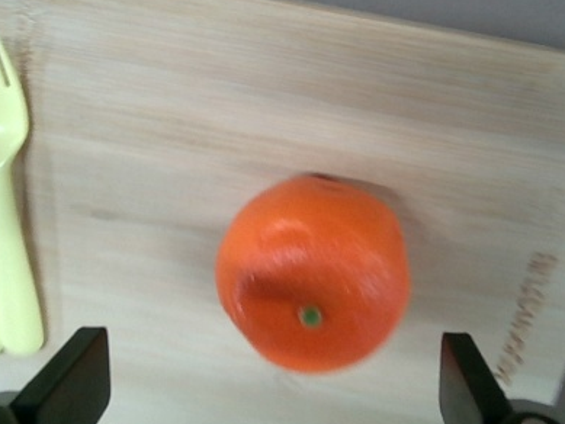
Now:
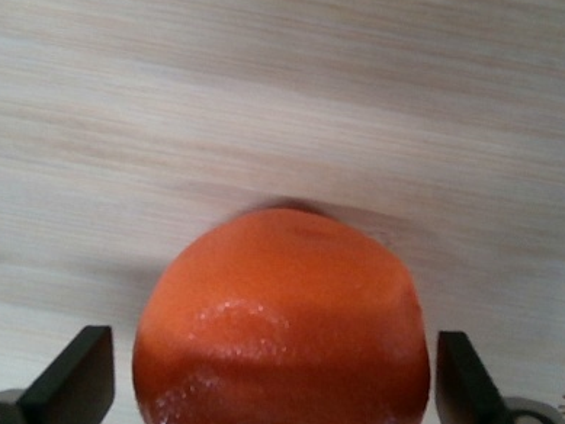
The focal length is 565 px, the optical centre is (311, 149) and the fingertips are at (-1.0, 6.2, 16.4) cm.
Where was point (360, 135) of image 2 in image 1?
[365, 130]
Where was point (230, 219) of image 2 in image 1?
[278, 183]
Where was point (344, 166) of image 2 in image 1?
[354, 151]
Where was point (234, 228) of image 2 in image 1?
[283, 184]
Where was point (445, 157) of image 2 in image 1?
[421, 145]
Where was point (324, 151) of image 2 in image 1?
[341, 141]
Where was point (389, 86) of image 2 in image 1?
[384, 97]
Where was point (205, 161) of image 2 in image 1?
[261, 148]
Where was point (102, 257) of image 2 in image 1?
[186, 216]
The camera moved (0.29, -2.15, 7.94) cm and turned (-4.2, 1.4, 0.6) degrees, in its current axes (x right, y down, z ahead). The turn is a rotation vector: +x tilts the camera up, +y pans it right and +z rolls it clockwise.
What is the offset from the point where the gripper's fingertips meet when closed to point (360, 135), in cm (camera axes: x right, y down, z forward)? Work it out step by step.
Match in image 1: (365, 130)
Lens distortion: small
With the camera's turn undone = (365, 130) rotated by (4.2, -1.4, -0.6) degrees = (351, 88)
Parallax in y = 88 − 135 = -47 px
Pixels from centre = 88 − 149 = -61 px
Depth = (focal length × move down − pixels from centre × move ahead) ÷ parallax = (565 × (-2.15) − (-61) × 7.94) ÷ (-47) = (-1214.75 − (-484.34)) ÷ (-47) = -730.41 ÷ (-47) = 15.5 cm
Right of the camera = (x − centre x) × depth ÷ focal length = (360 − 311) × 15.5 ÷ 565 = 1.3 cm
Down from the camera = (y − centre y) × depth ÷ focal length = (135 − 149) × 15.5 ÷ 565 = -0.4 cm
Offset = (right, down, depth) − fingertips = (1.3, -0.4, 15.5) − (-1.0, 6.2, 16.4) = (2.3, -6.6, -0.9) cm
Between the fingers? no
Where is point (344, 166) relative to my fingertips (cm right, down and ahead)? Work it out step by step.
Match in image 1: (354, 151)
Lens distortion: small
With the camera's turn undone = (354, 151) rotated by (4.2, -1.4, -0.6) degrees = (340, 109)
Parallax in y = 109 − 166 = -57 px
Pixels from centre = 109 − 149 = -40 px
Depth = (focal length × move down − pixels from centre × move ahead) ÷ parallax = (565 × (-2.15) − (-40) × 7.94) ÷ (-57) = (-1214.75 − (-317.6)) ÷ (-57) = -897.15 ÷ (-57) = 15.7 cm
Right of the camera = (x − centre x) × depth ÷ focal length = (344 − 311) × 15.7 ÷ 565 = 0.9 cm
Down from the camera = (y − centre y) × depth ÷ focal length = (166 − 149) × 15.7 ÷ 565 = 0.5 cm
Offset = (right, down, depth) − fingertips = (0.9, 0.5, 15.7) − (-1.0, 6.2, 16.4) = (1.9, -5.7, -0.7) cm
Between the fingers? no
